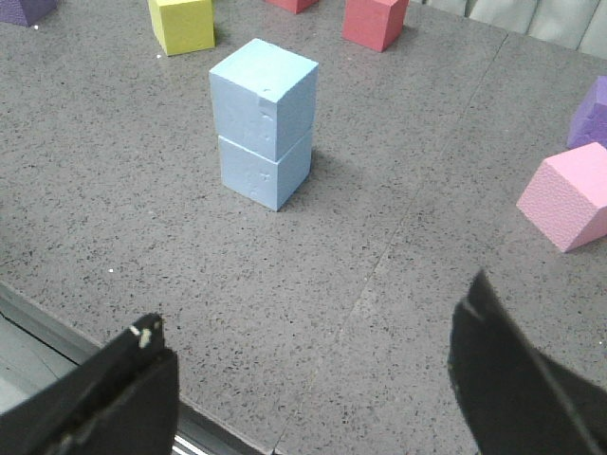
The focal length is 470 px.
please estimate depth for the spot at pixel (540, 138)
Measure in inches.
20.0
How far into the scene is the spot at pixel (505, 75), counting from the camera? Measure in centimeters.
58.5
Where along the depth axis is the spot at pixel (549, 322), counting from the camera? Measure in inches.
14.2
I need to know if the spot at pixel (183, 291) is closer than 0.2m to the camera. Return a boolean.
False
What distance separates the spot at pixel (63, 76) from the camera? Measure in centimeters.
52.5
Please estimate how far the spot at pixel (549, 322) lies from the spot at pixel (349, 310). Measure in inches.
6.1
